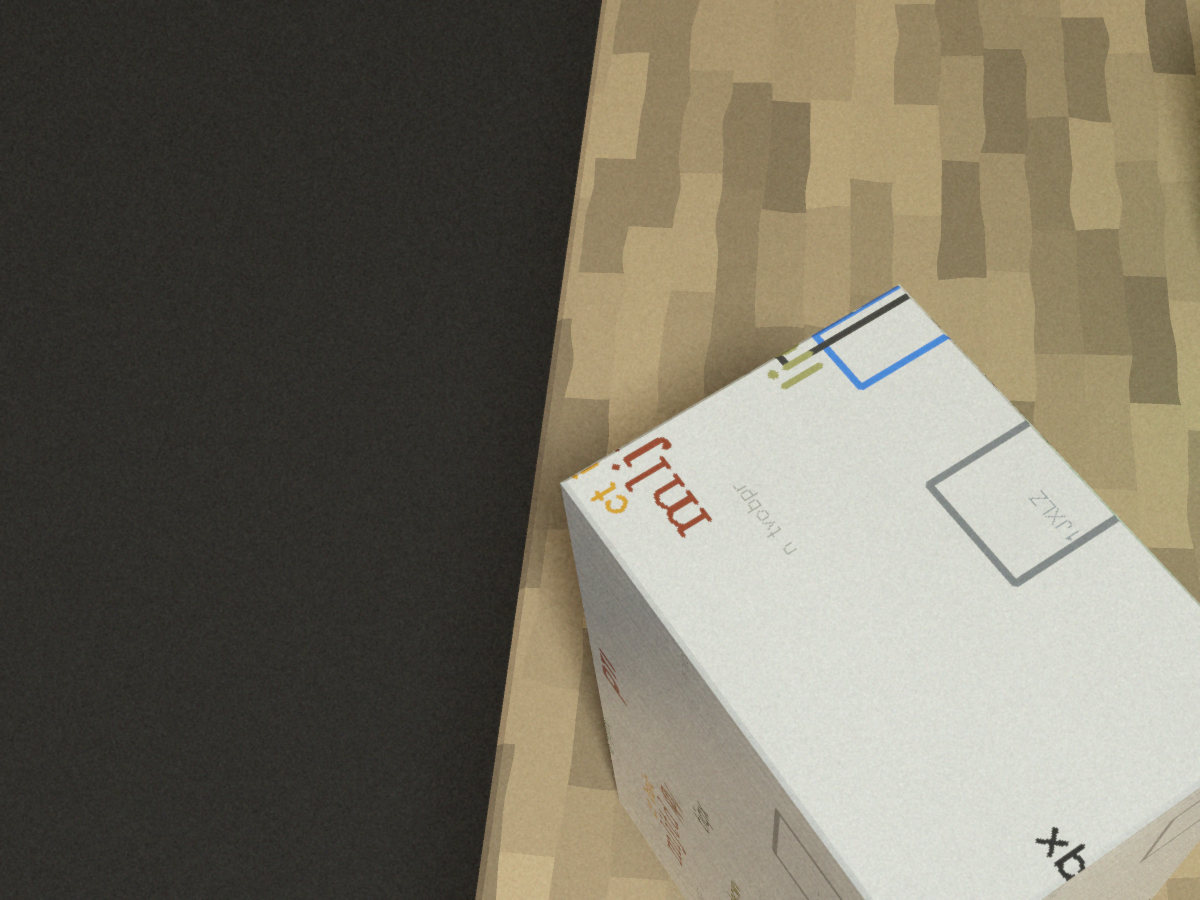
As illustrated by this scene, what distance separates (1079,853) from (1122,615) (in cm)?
3.8

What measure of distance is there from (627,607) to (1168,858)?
0.342ft

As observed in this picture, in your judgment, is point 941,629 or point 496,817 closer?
point 941,629

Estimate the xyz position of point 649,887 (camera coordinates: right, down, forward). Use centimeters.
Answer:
(1.2, 10.5, 39.0)

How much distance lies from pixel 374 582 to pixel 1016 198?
31.06 inches

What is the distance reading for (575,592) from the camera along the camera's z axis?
1.415 ft

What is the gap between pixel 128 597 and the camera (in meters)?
1.208

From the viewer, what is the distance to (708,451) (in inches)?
10.38

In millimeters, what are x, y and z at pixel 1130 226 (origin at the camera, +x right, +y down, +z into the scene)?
(157, -66, 479)

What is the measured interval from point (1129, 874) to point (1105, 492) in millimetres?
187

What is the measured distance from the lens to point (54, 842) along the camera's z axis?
1.115 metres

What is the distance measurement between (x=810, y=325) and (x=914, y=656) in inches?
9.31

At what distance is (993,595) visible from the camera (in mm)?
247

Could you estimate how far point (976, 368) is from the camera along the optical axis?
0.268 metres

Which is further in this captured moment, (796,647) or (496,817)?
(496,817)

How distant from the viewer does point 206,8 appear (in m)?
1.518

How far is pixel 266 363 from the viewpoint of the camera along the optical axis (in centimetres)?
130.7

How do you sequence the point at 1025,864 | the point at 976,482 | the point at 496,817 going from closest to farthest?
1. the point at 1025,864
2. the point at 976,482
3. the point at 496,817

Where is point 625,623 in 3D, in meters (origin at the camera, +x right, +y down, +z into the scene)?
(0.004, 0.030, 0.276)

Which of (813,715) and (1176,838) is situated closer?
(813,715)

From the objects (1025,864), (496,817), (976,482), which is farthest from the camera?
(496,817)

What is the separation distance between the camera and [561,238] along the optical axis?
4.432ft

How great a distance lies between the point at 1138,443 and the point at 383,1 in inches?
47.01
